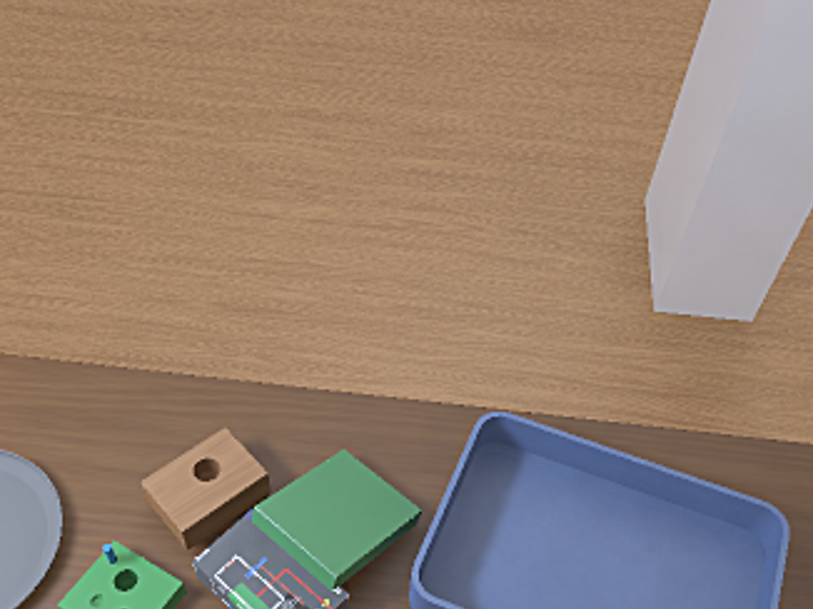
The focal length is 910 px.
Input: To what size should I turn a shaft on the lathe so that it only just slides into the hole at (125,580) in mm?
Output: 18
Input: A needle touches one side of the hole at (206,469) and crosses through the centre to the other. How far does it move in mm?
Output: 22
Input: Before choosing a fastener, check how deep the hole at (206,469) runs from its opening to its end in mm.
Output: 19
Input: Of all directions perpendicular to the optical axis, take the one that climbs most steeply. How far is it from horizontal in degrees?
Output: 42
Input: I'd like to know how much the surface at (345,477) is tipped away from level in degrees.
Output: 17
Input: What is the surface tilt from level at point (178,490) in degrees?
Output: 0
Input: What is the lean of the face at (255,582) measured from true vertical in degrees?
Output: 90
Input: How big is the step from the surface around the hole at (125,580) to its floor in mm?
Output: 17
